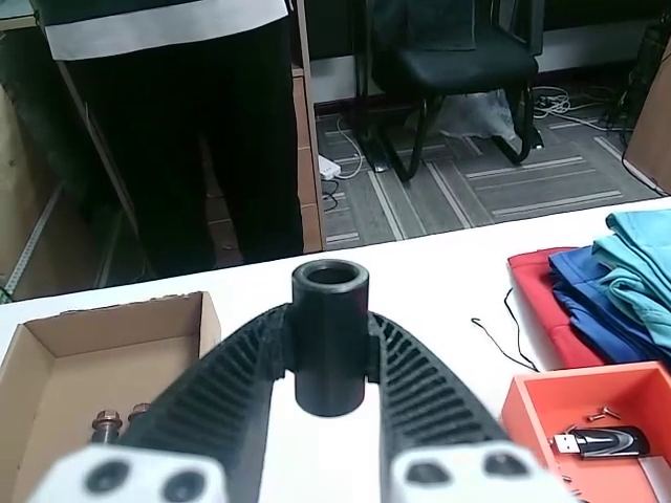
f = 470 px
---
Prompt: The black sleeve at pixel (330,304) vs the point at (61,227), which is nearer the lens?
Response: the black sleeve at pixel (330,304)

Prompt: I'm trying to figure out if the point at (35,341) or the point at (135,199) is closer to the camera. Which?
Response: the point at (35,341)

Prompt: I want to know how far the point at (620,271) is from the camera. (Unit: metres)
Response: 0.362 m

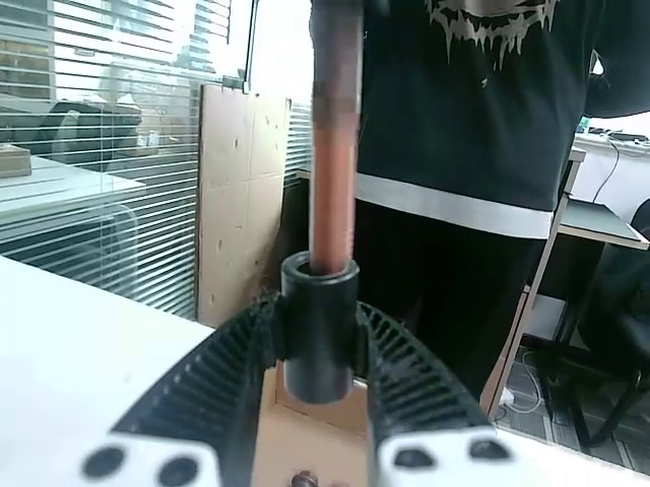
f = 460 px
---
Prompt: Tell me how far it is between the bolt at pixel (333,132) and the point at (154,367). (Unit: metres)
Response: 0.395 m

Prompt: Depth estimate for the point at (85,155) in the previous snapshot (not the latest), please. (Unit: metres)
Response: 1.615 m

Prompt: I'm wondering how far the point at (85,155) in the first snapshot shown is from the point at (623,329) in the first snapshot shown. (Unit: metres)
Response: 1.715 m

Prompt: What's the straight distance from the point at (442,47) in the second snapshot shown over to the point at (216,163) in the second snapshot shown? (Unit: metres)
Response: 0.612 m

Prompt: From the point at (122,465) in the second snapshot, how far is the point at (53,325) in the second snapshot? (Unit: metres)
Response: 0.492 m

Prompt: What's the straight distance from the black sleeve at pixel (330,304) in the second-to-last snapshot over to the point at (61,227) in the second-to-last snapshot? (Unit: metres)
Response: 1.490 m

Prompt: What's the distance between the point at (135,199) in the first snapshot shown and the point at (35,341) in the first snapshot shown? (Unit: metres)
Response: 0.581 m

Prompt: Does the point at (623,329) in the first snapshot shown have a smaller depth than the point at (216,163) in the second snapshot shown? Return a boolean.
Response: true

